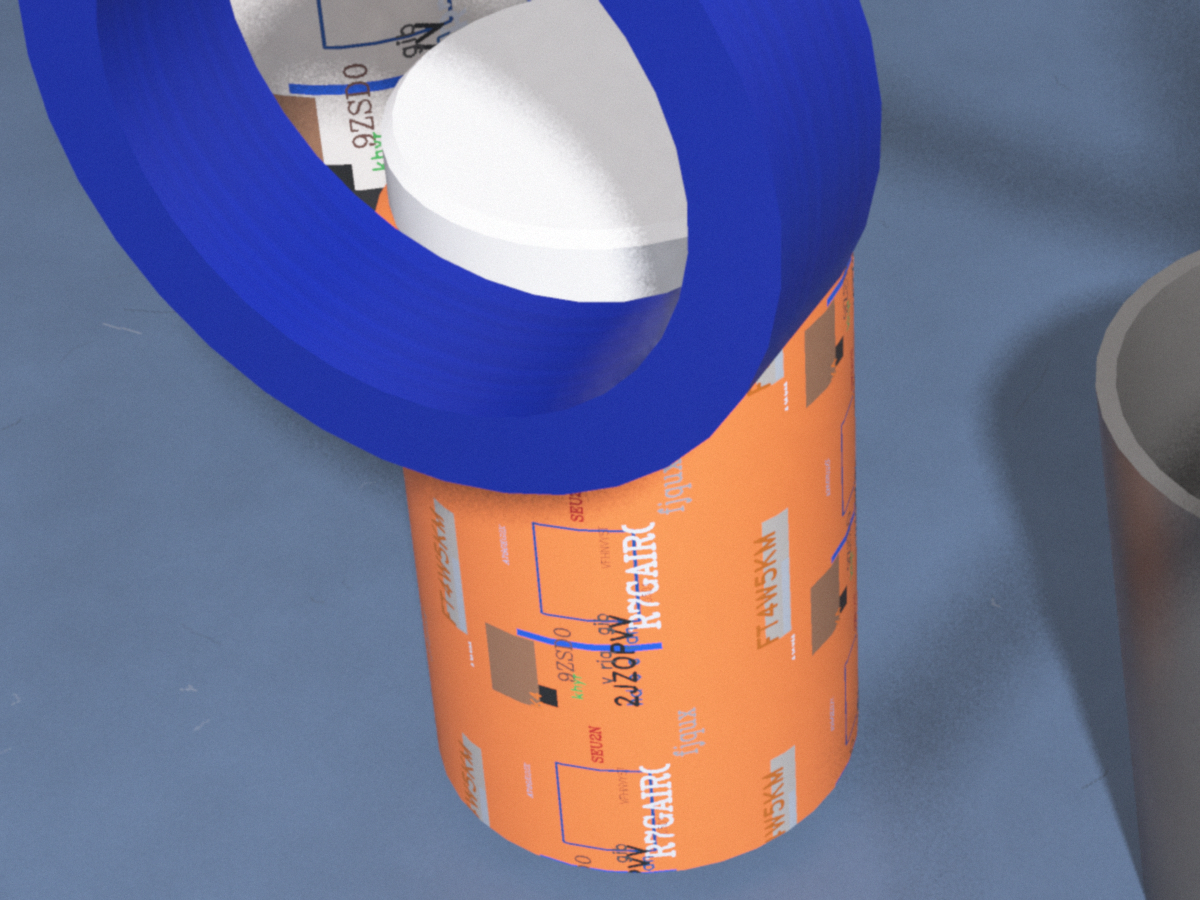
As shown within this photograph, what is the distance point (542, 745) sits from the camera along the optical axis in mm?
543

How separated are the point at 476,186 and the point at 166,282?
0.335 ft

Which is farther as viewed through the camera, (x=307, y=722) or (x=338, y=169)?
(x=338, y=169)

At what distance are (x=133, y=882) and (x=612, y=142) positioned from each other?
0.546 feet

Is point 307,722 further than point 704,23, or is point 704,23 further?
point 307,722

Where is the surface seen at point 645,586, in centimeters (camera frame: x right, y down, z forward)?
(0.7, 2.1, 51.5)

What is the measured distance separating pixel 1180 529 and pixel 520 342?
12.5cm

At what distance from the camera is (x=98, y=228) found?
722 mm

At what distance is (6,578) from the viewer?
2.081ft

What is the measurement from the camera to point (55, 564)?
25.06 inches

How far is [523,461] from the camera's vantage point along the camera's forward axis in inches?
14.93

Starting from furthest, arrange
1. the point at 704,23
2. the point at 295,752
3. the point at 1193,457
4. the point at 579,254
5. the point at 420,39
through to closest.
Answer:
the point at 420,39 > the point at 295,752 > the point at 1193,457 > the point at 579,254 > the point at 704,23

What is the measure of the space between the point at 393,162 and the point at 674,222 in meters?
0.047

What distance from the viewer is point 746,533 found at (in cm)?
51.4

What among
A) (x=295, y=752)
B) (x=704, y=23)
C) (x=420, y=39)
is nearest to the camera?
(x=704, y=23)

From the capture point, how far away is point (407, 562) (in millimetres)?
631

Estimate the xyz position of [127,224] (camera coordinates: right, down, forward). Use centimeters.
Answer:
(-5.6, -2.7, 38.9)

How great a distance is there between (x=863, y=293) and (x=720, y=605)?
0.179 metres

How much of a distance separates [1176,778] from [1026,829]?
0.061 metres

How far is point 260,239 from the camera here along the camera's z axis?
392 mm

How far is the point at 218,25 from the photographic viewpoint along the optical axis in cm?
39.2

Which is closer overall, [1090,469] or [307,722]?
[307,722]

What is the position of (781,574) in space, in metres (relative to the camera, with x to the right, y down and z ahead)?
(0.029, 0.020, 0.525)
